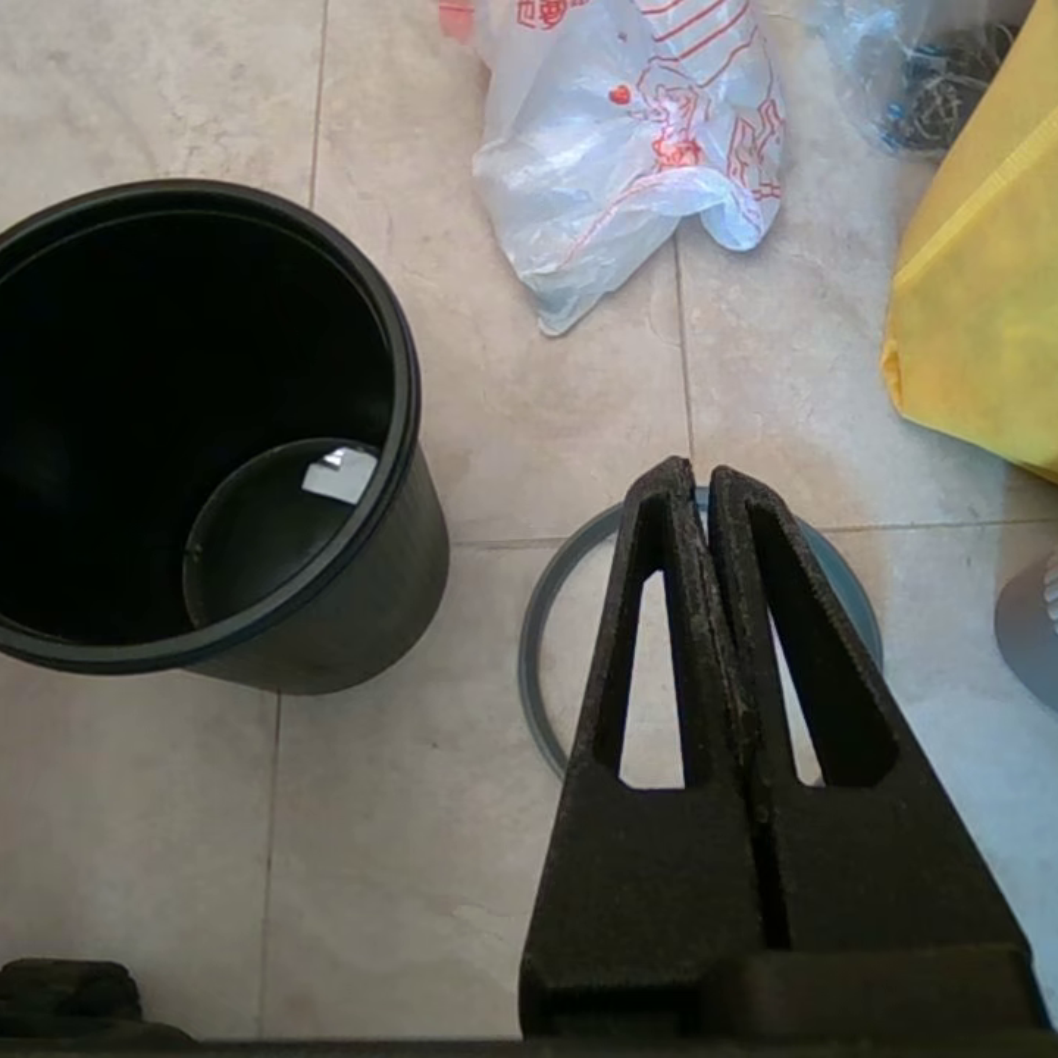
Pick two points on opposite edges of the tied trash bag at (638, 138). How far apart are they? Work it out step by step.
Physical size ~ 24.4 cm
Endpoints: (473, 173), (782, 108)
Size in the image = sqrt((782 - 473)**2 + (173 - 108)**2) = 316 px
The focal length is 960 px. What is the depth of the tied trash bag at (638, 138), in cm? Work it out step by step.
Distance = focal length * physical size / size in the image = 960 * 24.4 / 316 = 74.1 cm
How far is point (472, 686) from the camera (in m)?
0.67
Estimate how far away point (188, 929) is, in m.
0.61
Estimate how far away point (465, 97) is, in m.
0.83
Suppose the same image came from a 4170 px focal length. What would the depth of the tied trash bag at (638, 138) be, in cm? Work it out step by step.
Distance = focal length * physical size / size in the image = 4170 * 24.4 / 316 = 322.0 cm
